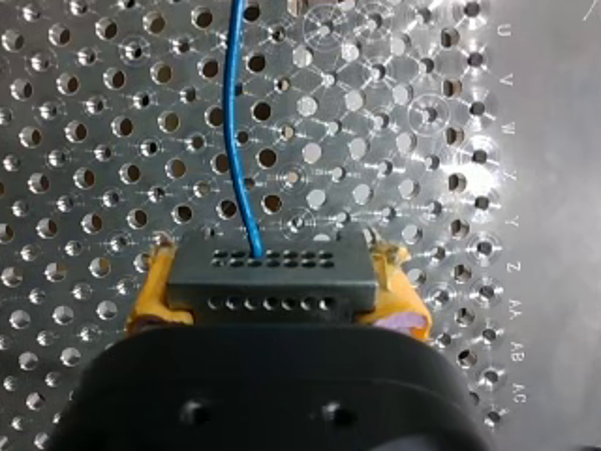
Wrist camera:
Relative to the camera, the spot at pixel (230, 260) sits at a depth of 117 mm.
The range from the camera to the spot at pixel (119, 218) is 246 mm.
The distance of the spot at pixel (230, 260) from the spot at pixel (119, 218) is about 145 mm.
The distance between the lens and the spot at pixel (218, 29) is 235 mm.
